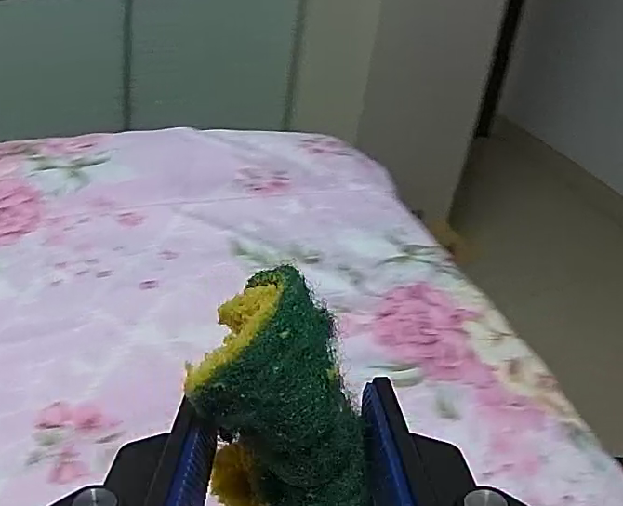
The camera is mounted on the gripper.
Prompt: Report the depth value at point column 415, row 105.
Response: 1118 millimetres

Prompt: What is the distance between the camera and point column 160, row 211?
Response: 383 millimetres

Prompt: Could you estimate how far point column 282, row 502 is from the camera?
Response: 107 millimetres

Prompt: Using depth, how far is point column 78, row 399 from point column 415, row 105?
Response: 993 millimetres

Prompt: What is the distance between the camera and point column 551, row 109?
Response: 2256 millimetres

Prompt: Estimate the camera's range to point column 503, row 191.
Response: 2055 millimetres

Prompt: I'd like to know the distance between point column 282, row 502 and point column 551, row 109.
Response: 2478 millimetres

